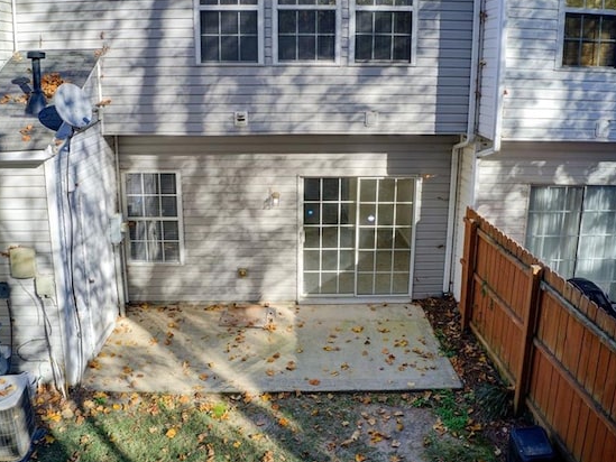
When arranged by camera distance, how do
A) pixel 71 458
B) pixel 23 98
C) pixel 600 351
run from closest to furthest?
pixel 600 351 < pixel 71 458 < pixel 23 98

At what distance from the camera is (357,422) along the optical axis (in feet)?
23.2

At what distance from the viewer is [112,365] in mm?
8346

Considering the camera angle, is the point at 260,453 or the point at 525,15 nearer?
the point at 260,453

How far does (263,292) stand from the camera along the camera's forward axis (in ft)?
34.0

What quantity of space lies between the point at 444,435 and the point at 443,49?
5.44m

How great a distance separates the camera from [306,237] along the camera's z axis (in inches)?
403

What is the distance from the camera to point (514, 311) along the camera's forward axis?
24.0 feet

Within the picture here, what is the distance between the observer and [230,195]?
392 inches

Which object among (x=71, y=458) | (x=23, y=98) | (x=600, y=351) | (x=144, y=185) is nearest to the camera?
(x=600, y=351)

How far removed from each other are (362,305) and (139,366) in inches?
154

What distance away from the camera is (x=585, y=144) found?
9316 mm

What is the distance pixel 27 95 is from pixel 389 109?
5.02 m

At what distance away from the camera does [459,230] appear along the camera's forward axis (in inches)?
395

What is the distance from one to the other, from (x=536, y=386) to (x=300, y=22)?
5.84 m

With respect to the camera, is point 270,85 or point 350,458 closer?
point 350,458

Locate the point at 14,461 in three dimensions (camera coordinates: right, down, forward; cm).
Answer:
(-315, 247, 637)

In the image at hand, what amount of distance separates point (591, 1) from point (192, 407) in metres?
7.67

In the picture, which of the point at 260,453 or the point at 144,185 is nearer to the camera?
the point at 260,453

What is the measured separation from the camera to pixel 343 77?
891 cm

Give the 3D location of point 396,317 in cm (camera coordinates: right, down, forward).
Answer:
(146, 143, 988)

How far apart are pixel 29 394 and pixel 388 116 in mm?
6113

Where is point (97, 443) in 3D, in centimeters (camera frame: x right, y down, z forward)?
(-235, 236, 663)
